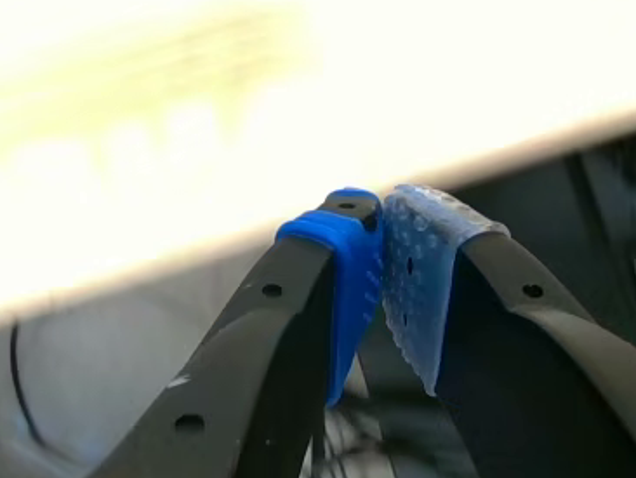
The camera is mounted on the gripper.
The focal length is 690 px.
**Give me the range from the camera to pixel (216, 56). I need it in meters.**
0.169 m.

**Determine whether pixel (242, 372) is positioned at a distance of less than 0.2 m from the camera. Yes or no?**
yes

